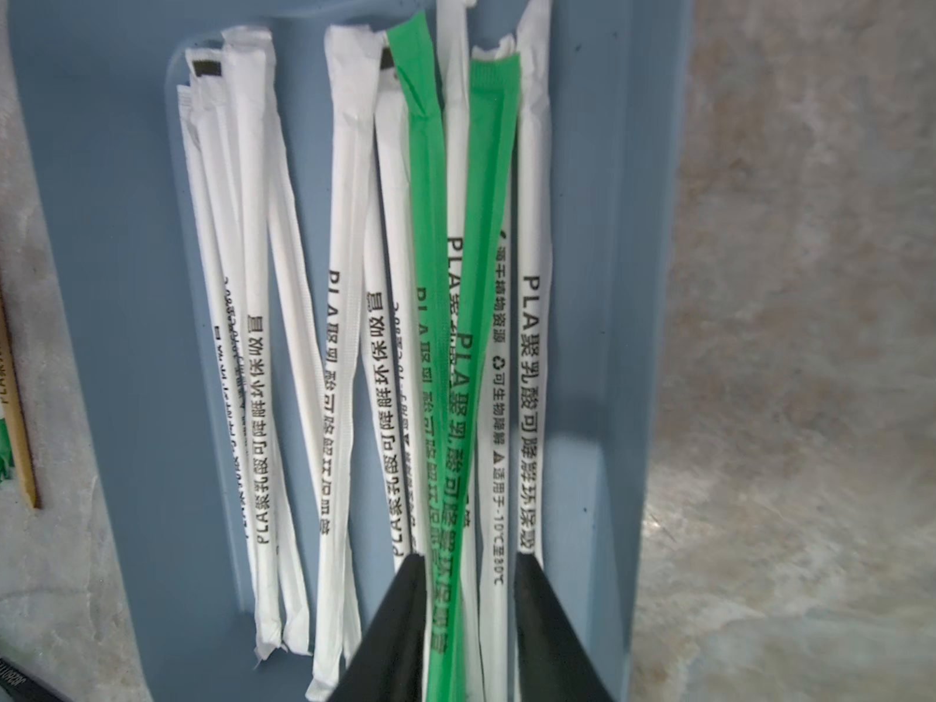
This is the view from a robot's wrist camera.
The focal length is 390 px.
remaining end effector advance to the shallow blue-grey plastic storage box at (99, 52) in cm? Estimated 9.5 cm.
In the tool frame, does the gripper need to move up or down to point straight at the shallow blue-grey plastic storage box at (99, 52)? Move the gripper up.
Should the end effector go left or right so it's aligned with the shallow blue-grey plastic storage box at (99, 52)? Left, as far as I can tell.
